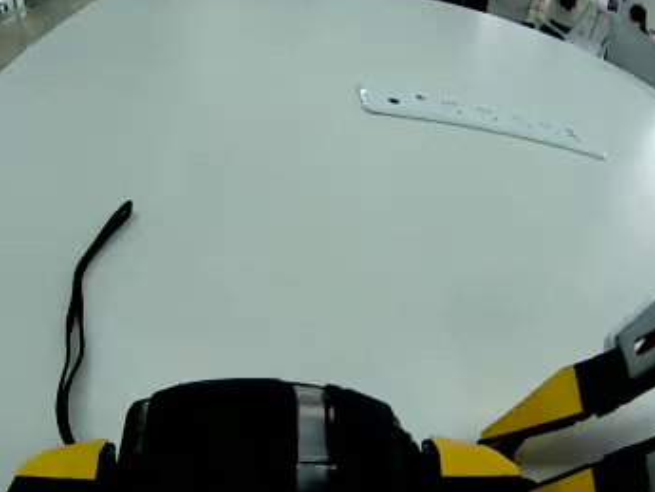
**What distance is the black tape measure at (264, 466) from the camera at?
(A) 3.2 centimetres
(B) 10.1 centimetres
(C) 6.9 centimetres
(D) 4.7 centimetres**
(C) 6.9 centimetres

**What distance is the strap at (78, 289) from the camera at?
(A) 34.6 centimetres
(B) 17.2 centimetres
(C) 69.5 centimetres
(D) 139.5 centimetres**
(B) 17.2 centimetres

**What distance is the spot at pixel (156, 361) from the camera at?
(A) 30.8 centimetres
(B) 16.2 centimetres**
(B) 16.2 centimetres

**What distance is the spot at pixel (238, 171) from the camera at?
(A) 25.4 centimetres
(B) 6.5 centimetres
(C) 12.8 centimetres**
(A) 25.4 centimetres

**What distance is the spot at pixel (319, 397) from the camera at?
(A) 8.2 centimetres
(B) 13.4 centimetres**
(A) 8.2 centimetres

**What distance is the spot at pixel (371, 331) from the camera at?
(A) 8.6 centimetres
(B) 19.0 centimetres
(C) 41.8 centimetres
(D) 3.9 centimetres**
(B) 19.0 centimetres

